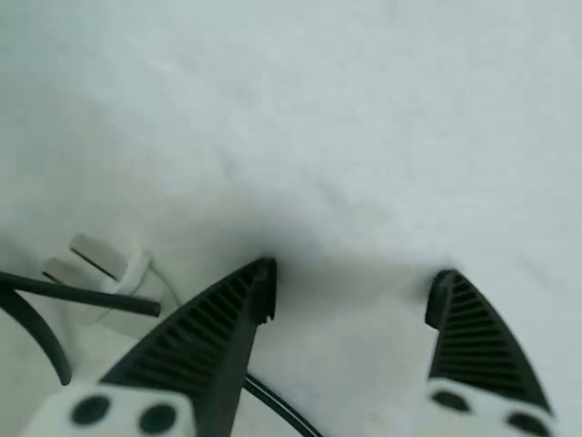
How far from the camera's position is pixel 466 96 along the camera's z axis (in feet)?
0.403

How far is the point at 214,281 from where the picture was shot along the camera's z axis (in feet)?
0.513

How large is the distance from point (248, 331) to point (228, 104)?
0.069 m

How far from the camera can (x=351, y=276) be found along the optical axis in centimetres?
15.2

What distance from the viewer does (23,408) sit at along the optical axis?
0.619ft

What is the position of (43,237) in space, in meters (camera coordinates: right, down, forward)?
(-0.089, 0.009, 0.152)

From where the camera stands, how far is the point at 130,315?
14.9 centimetres

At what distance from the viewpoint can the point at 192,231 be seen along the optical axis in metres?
0.148

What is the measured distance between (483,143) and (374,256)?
5.1 centimetres

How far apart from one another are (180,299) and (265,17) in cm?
10.5

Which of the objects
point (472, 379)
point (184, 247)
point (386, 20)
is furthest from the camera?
point (184, 247)

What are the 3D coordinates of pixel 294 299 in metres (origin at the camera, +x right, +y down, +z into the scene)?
(0.003, 0.033, 0.158)

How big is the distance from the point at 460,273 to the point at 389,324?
0.037 metres

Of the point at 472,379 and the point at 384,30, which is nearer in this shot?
the point at 472,379

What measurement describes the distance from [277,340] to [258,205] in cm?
6.0

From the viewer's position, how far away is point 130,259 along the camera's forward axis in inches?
5.93

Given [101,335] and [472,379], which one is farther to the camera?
[101,335]

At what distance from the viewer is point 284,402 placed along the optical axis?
0.574 ft

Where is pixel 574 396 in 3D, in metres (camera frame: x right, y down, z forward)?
(0.118, 0.075, 0.168)

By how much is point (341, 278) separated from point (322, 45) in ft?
0.263

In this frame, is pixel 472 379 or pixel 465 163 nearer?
pixel 472 379

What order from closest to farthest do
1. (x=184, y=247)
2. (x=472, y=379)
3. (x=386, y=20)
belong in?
(x=472, y=379)
(x=386, y=20)
(x=184, y=247)

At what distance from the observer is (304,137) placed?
0.431 feet
